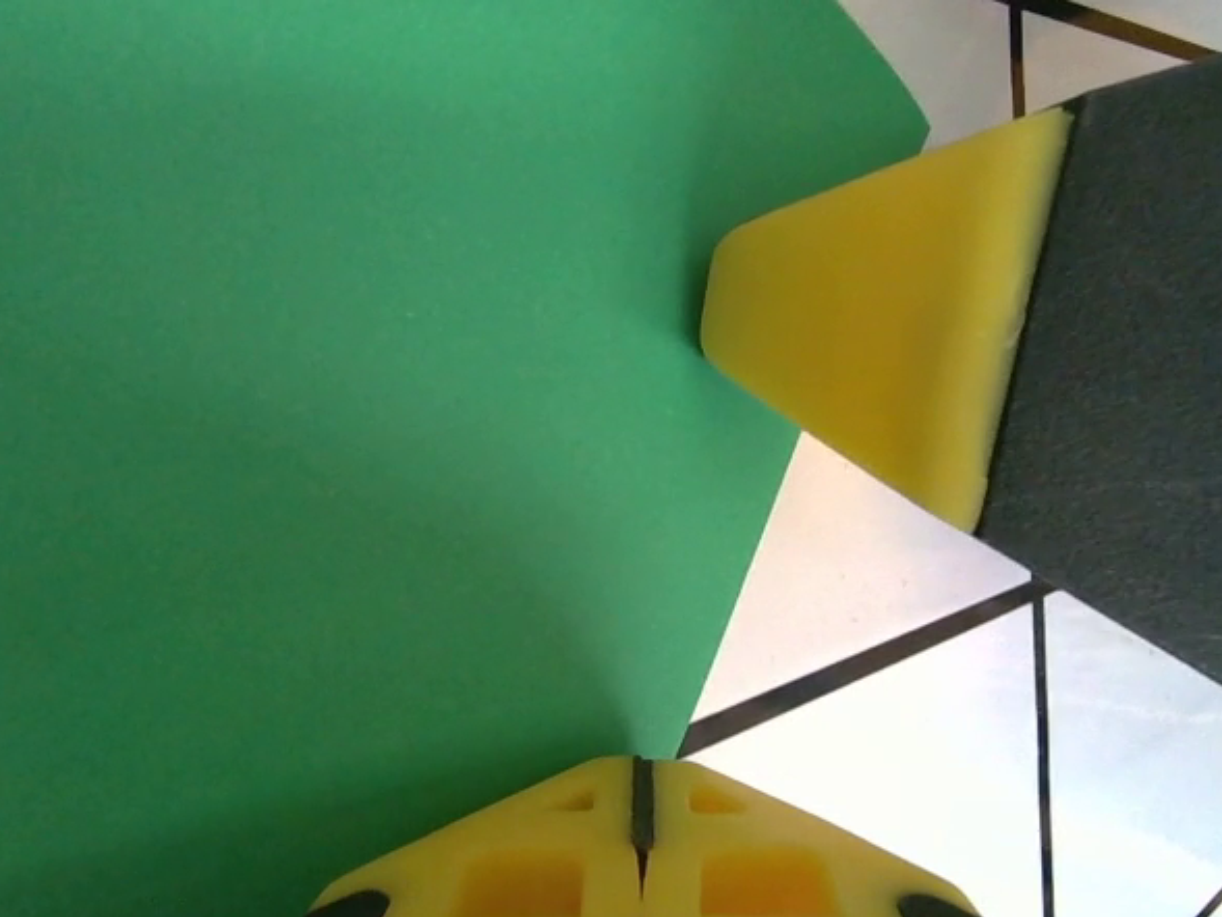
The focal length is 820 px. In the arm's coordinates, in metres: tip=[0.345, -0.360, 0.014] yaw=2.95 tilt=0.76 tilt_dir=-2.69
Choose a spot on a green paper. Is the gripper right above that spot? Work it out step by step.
Green paper: at (374, 488)
Going straight down, the gripper lands at: (623, 791)
Error right in the image ≈ -0.029 m
Error up in the image ≈ 0.036 m
Image right, in the arm's axes = (cos(yaw), sin(yaw)) = (cos(2.95), sin(2.95)) = (-0.982, 0.190)
Image up, in the arm's axes = (-sin(yaw), cos(yaw)) = (-0.190, -0.982)
Move = error right × image right + error up × image up = -0.029 × (-0.982, 0.190) + 0.036 × (-0.190, -0.982) = (0.022, -0.041) m
New position = tip + move = (0.345, -0.360) + (0.022, -0.041) = (0.367, -0.401) m
Length of the move = √(0.022² + (-0.041)²) = 0.047 m
Lined up (within 0.02 m)? 0.047 ≥ 0.02, so no
